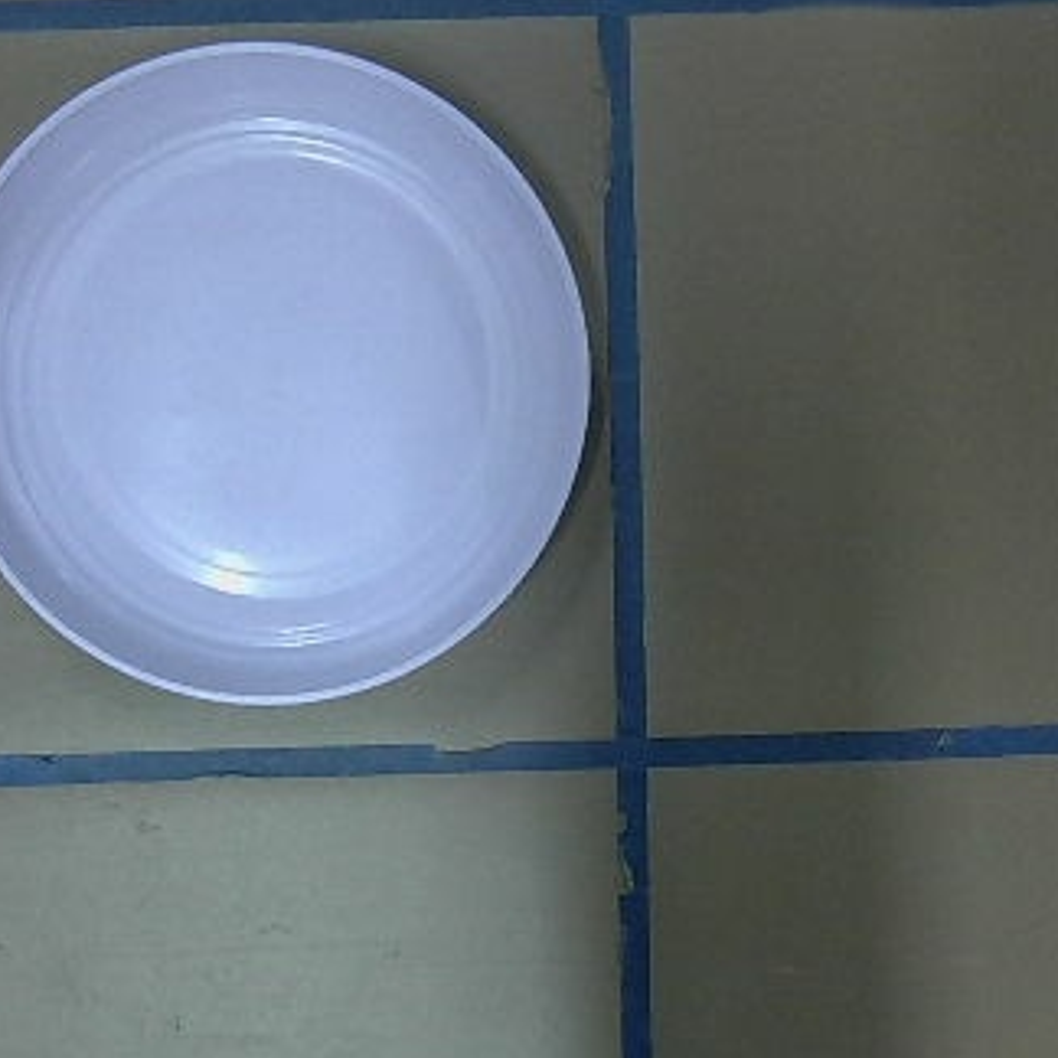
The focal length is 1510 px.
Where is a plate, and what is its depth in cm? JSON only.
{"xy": [262, 321], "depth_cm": 48.4}
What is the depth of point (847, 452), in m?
0.493
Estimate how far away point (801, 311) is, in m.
0.489
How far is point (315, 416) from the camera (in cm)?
48.7
